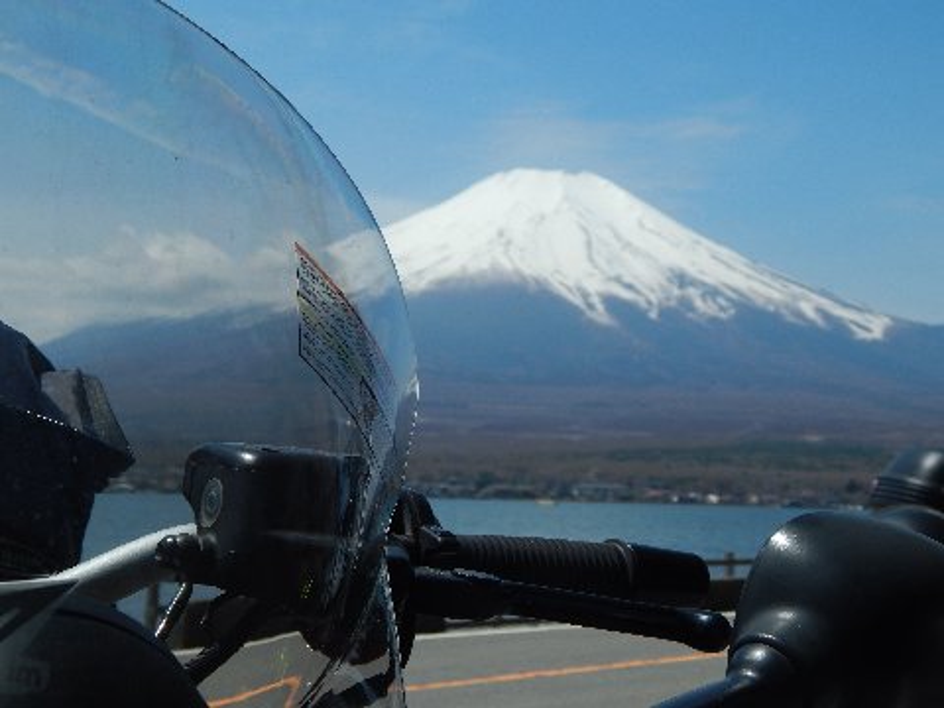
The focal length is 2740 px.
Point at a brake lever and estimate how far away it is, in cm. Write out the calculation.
Pixel: (565, 608)
Opposite edges: (415, 585), (730, 632)
Size in pixels = √((730 − 415)² + (632 − 585)²) = 318 px
Physical size ≈ 14.0 cm
Depth = focal length × physical size ÷ size in pixels = 2740 × 14.0 ÷ 318 = 120.6 cm
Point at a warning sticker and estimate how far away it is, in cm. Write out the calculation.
Pixel: (345, 354)
Opposite edges: (295, 244), (388, 451)
Size in pixels = √((388 − 295)² + (451 − 244)²) = 227 px
Physical size ≈ 9.4 cm
Depth = focal length × physical size ÷ size in pixels = 2740 × 9.4 ÷ 227 = 113.5 cm
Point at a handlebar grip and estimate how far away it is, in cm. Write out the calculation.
Pixel: (581, 567)
Opposite edges: (435, 549), (707, 581)
Size in pixels = √((707 − 435)² + (581 − 549)²) = 274 px
Physical size ≈ 13.1 cm
Depth = focal length × physical size ÷ size in pixels = 2740 × 13.1 ÷ 274 = 131.0 cm
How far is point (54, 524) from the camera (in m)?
1.00
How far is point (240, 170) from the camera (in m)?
1.10
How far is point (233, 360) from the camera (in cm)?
107.8
